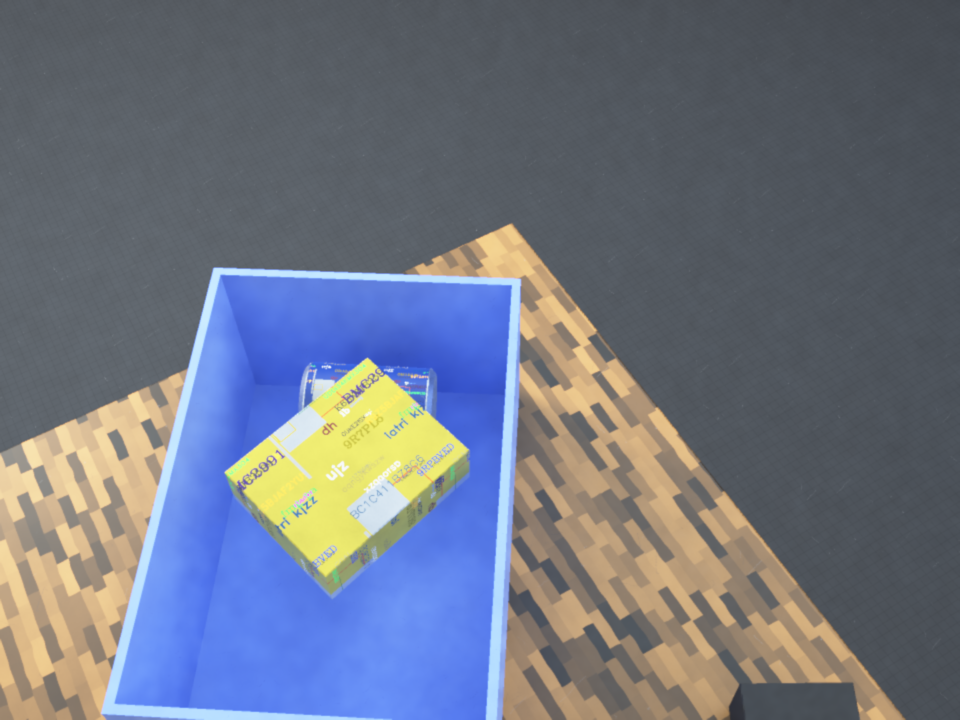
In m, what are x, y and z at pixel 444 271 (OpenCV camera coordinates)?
(-0.037, -0.091, 1.186)

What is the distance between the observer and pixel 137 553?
100.9cm

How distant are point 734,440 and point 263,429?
1126 millimetres

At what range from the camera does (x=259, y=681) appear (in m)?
0.938

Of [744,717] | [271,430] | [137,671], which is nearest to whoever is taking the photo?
[137,671]

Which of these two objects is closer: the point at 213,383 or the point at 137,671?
the point at 137,671

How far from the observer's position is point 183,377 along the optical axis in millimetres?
1116

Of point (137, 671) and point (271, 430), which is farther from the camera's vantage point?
point (271, 430)

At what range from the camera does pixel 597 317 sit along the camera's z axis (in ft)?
7.074

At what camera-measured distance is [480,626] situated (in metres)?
0.961

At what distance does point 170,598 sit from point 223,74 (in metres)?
1.914

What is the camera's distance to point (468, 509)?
1024 millimetres

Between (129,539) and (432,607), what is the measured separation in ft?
0.914

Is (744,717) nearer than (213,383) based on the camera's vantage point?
Yes

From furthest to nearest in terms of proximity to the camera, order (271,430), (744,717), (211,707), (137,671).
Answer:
(271,430) > (211,707) > (744,717) > (137,671)

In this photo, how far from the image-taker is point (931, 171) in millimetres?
2353

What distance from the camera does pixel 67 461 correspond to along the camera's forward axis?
106.5 centimetres

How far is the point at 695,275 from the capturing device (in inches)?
86.98

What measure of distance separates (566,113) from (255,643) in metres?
1.739

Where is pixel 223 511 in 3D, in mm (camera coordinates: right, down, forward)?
(-225, 133, 1008)

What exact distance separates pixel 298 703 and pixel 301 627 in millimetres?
64

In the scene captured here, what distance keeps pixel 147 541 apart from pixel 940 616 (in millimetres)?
1399

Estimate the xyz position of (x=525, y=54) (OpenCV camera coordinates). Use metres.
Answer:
(0.102, -0.687, 2.584)
